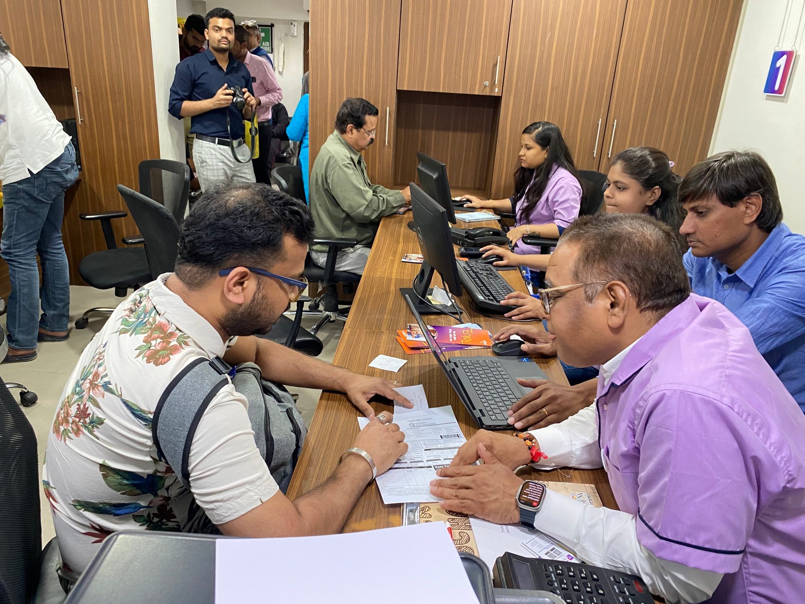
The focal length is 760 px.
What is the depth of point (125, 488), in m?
1.251
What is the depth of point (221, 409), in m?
1.208
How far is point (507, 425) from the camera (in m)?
1.552
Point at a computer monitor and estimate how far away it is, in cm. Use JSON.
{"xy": [432, 252], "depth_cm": 202.0}
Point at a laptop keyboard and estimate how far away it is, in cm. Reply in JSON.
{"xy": [489, 386], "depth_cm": 167.6}
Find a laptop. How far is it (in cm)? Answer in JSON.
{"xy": [484, 379], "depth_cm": 169.5}
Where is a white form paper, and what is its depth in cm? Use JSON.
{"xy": [421, 454], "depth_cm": 145.9}
